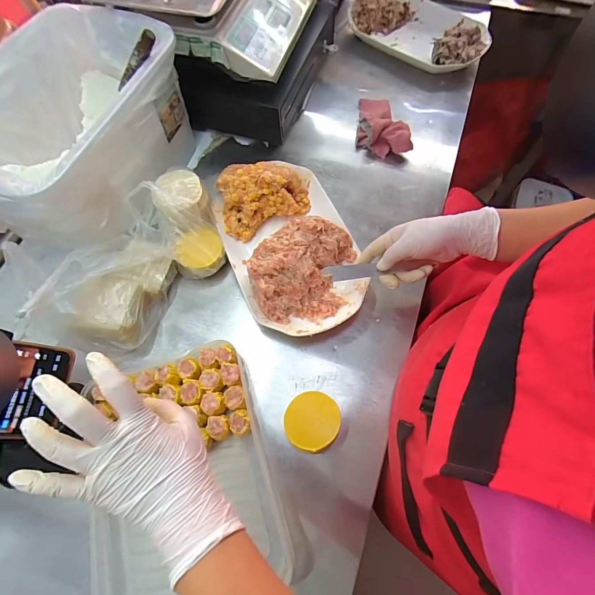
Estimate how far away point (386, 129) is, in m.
0.637
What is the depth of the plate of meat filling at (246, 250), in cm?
53.0
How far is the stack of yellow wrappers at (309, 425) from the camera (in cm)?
44.5
